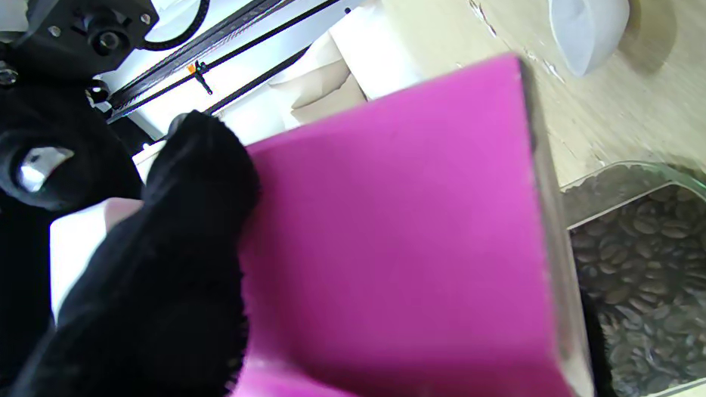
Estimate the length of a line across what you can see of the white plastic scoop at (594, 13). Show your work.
Actual size: about 3.6 cm
Edge pixels: (551, 24), (631, 4)
Size in pixels = sqrt((631 - 551)^2 + (24 - 4)^2) = 82 px
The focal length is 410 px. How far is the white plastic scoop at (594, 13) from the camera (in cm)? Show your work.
Distance from the camera = focal length * actual size / size in pixels = 410 * 3.6 / 82 = 18.0 cm
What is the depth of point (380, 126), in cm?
8.4
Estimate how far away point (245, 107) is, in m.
1.023
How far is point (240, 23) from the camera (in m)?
2.614
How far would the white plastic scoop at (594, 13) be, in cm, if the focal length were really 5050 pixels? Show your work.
Distance from the camera = focal length * actual size / size in pixels = 5050 * 3.6 / 82 = 221.7 cm
